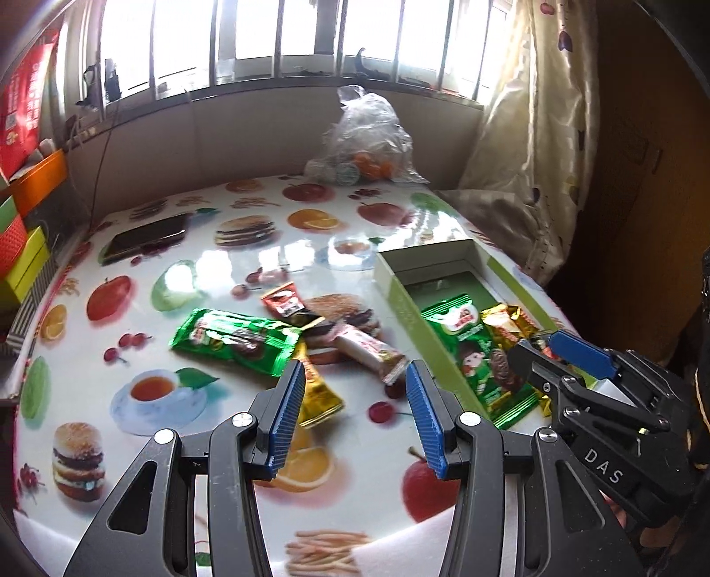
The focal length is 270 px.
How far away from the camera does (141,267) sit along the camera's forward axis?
0.30m

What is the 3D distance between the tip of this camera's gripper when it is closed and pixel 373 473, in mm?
103

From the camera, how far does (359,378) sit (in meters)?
0.23

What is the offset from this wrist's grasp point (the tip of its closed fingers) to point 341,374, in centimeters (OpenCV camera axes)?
(-0.9, 3.0, 9.8)

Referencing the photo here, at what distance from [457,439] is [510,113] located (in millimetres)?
847

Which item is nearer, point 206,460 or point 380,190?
point 206,460

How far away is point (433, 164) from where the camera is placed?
68.4 centimetres

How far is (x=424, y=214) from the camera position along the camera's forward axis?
17.59 inches

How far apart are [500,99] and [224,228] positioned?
2.556 ft

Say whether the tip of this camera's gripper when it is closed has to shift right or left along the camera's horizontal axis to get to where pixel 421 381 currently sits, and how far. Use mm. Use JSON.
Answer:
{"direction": "right", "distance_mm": 27}

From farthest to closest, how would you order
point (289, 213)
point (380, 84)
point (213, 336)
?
point (380, 84)
point (289, 213)
point (213, 336)

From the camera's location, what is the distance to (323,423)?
0.20m

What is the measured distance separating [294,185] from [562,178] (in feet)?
2.15

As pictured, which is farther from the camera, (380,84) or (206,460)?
(380,84)

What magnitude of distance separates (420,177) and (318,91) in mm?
301

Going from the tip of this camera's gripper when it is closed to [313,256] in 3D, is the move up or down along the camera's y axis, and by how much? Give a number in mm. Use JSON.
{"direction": "up", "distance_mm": 87}

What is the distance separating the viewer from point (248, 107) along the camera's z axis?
1.456ft

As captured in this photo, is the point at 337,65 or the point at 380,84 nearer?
the point at 337,65

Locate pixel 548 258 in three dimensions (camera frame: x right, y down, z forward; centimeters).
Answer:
(51.0, -10.4, 57.5)

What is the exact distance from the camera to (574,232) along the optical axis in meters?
0.55

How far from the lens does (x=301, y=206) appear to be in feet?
1.43

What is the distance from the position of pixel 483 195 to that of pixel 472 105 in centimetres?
29.2

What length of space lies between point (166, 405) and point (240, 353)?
8.7 centimetres

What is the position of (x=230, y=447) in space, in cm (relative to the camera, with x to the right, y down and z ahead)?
(-3.5, 4.2, 6.4)

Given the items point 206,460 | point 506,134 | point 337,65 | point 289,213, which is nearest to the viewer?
point 206,460

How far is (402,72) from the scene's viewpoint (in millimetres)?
507

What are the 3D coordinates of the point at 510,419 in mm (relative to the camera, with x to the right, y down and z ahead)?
(124, 96, 175)
